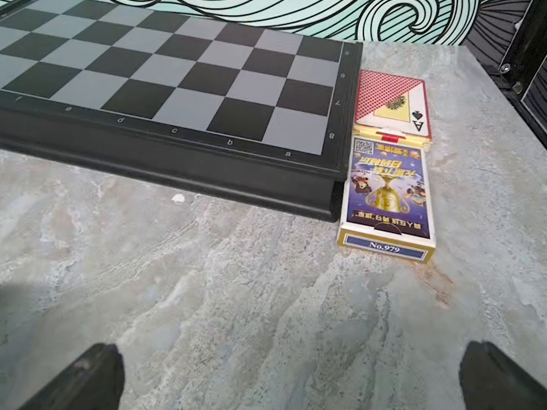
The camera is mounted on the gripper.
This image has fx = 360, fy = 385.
I'd like to know the vertical offset, gripper frame, from my fingers' line to the chessboard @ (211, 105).
=> 0.2cm up
How far is the chessboard from where the picture was taken?
=> 26.6cm
Determine if the chessboard is positioned left of the end effector. Write 1 for yes and 0 for no.
=> 1
